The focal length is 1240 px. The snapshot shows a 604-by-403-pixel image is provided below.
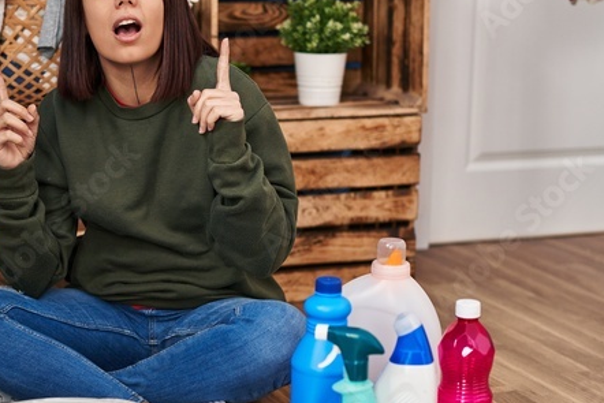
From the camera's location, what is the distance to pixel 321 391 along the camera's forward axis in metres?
1.56

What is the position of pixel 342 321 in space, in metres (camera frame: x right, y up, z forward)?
(0.05, -0.15, 1.57)

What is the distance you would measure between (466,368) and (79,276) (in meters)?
0.63

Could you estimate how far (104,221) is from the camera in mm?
1797

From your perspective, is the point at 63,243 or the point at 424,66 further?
the point at 424,66

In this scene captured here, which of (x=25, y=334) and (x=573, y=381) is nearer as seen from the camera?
(x=25, y=334)

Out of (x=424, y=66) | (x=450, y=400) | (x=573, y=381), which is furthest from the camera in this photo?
(x=424, y=66)

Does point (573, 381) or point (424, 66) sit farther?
point (424, 66)

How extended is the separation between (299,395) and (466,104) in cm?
178

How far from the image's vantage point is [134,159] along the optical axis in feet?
5.87

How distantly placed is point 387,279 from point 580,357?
735 millimetres

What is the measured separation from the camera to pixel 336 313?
5.12 ft

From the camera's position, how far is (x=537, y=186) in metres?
3.33

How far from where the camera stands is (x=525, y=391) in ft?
6.90

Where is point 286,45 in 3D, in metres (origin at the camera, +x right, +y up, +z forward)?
(-0.04, 0.35, 2.84)

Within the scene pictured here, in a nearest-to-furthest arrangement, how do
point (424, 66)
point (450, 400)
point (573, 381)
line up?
1. point (450, 400)
2. point (573, 381)
3. point (424, 66)

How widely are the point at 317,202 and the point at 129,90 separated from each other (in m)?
0.92

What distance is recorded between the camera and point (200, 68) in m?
1.81

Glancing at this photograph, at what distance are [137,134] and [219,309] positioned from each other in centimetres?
28

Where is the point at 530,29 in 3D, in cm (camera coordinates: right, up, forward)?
(58, 44, 325)

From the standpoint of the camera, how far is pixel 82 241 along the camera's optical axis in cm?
188

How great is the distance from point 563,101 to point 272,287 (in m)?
1.61

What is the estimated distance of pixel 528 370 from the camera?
222cm
